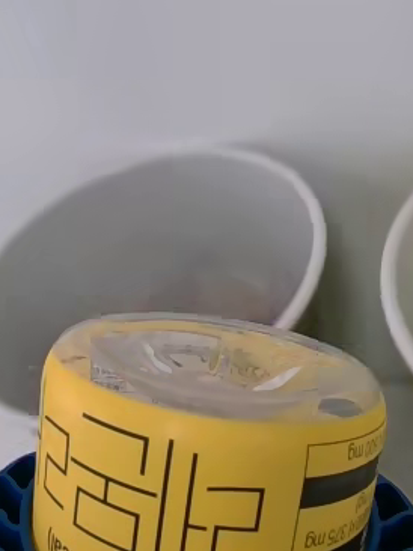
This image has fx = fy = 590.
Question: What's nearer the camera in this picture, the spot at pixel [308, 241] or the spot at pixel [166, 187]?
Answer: the spot at pixel [308, 241]

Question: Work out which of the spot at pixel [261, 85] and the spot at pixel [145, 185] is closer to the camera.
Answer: the spot at pixel [261, 85]

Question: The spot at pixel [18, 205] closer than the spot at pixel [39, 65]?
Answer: no

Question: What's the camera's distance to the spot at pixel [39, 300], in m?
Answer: approx. 0.421 m

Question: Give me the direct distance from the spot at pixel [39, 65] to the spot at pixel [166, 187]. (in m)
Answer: approx. 0.115 m

